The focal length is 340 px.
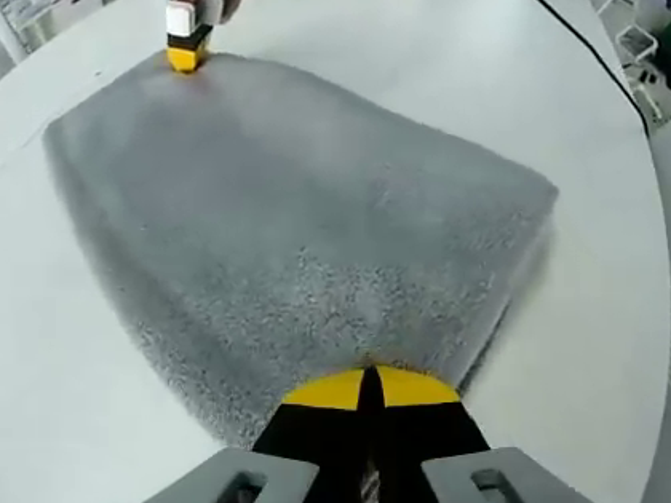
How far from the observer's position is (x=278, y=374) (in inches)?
4.67

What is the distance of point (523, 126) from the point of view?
20.9 cm

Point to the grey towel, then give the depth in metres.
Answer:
[291,227], 0.154 metres

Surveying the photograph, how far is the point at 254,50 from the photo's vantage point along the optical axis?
28.6 cm

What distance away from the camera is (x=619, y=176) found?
0.597 ft

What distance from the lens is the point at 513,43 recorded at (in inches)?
11.69

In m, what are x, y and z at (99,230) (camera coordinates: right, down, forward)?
(-0.137, -0.007, 0.160)

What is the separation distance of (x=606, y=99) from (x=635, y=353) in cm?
27.7

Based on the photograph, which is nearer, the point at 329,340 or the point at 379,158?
the point at 329,340

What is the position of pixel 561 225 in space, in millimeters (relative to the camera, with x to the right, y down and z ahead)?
(128, -12, 162)

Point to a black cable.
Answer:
(551,10)

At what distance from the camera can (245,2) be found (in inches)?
15.54

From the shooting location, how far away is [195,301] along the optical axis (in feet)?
0.448

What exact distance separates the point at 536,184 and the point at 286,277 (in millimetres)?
138

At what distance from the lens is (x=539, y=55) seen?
0.285 meters

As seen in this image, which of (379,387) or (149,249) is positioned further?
(149,249)

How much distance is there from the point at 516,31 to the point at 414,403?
454 mm

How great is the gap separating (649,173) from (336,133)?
0.845 ft

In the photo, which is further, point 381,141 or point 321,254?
point 381,141
